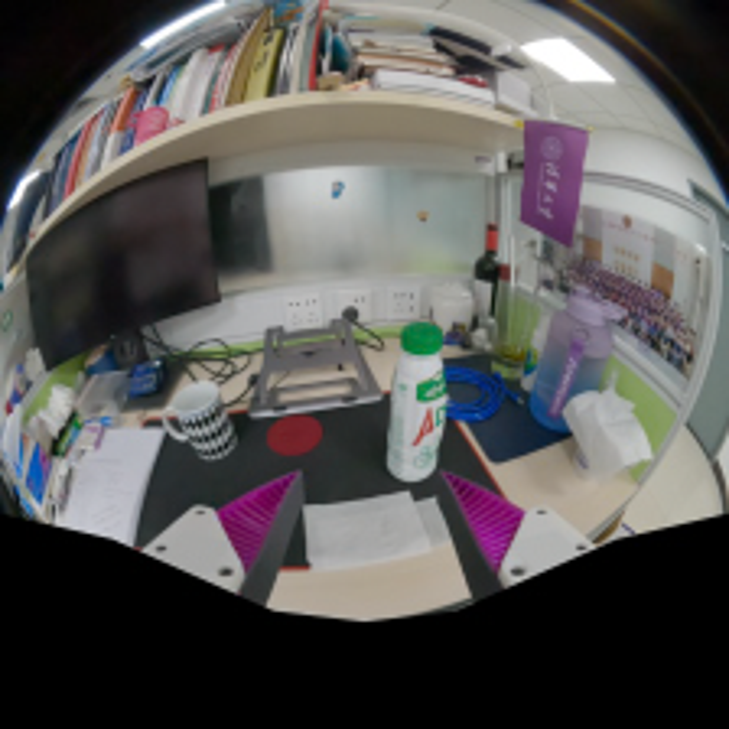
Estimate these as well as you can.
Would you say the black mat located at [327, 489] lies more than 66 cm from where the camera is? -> no
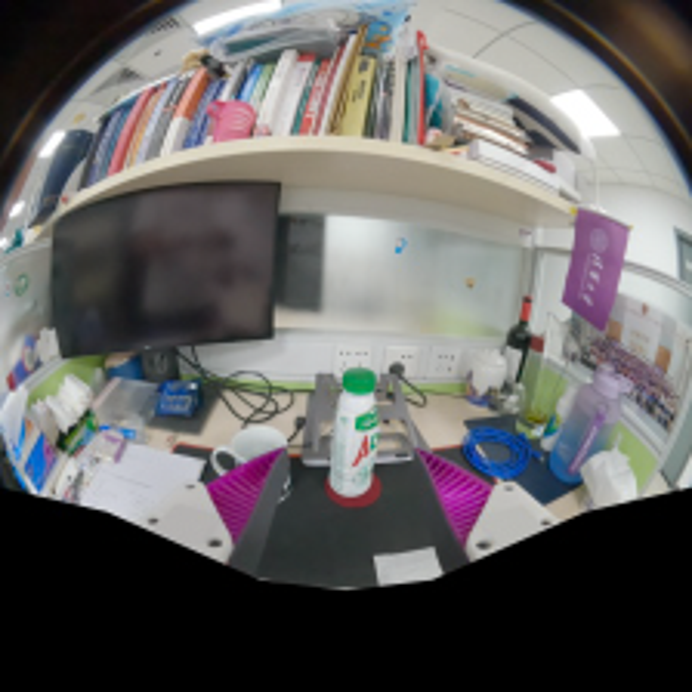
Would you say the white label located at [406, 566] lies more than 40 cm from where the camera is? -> no
